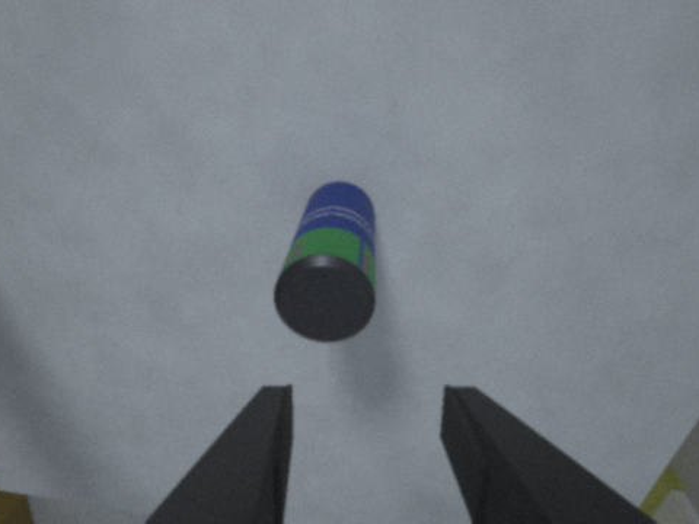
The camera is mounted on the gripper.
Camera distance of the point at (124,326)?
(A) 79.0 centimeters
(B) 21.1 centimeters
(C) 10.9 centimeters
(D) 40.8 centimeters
D
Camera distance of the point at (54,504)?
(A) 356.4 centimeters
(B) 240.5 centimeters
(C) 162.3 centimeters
C
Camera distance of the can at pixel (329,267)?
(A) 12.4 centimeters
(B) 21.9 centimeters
B
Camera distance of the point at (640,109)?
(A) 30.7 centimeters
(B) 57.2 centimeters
A
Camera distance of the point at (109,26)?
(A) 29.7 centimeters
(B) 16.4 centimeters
A
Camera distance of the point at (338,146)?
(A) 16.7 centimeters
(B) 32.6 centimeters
B
